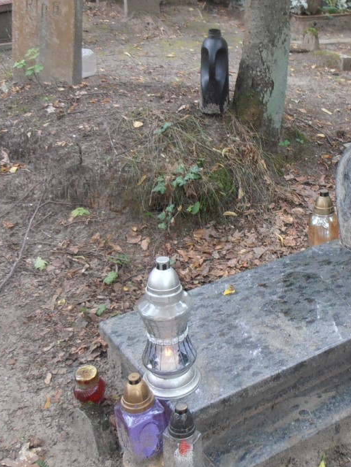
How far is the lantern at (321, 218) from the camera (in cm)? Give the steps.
Endpoints: (320, 191), (325, 242)
True size ~ 22.1 cm
Apparent size = sqrt((325 - 320)**2 + (242 - 191)**2) = 51 px
Focal length ~ 680 px
Distance = focal length * true size / apparent size = 680 * 22.1 / 51 = 294.7 cm
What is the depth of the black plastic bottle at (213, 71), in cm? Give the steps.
Endpoints: (214, 28), (214, 114)
True size ~ 41.4 cm
Apparent size = 114 - 28 = 86 px
Distance = focal length * true size / apparent size = 680 * 41.4 / 86 = 327.3 cm
